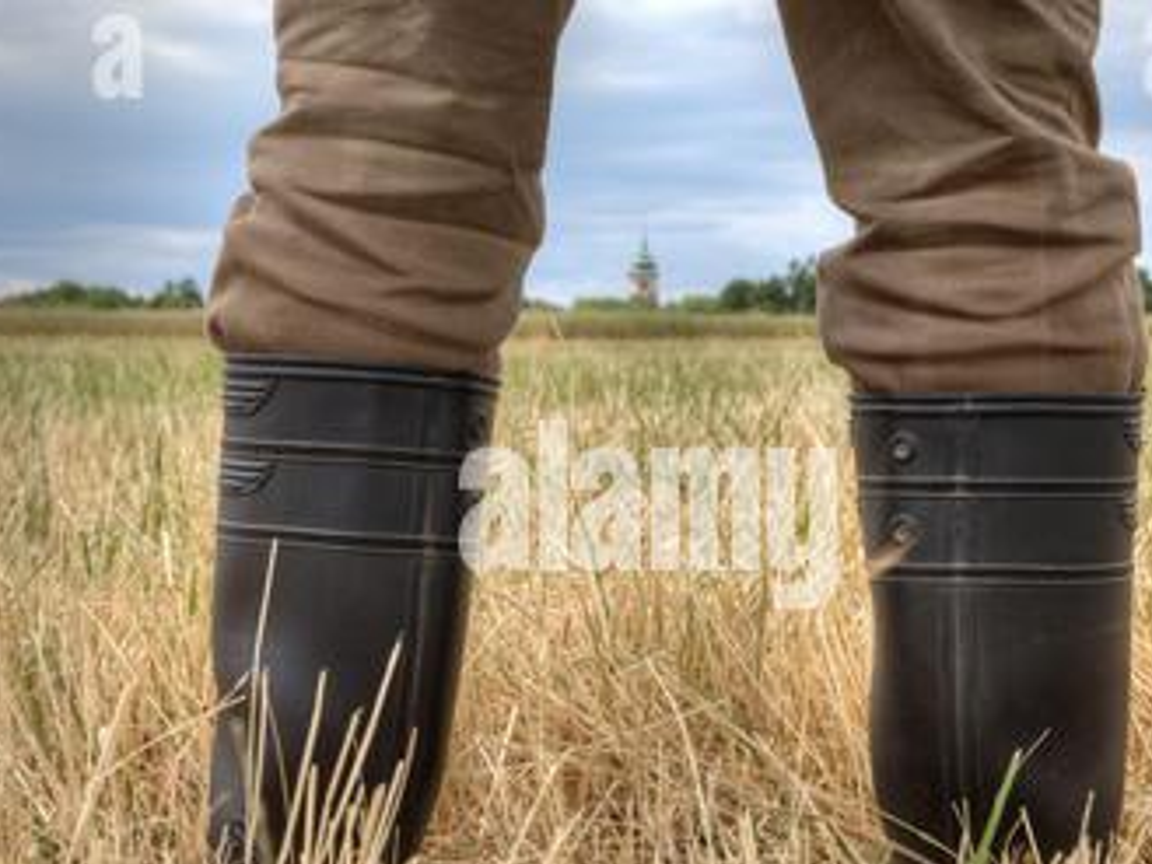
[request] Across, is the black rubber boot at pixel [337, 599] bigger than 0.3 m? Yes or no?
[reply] no
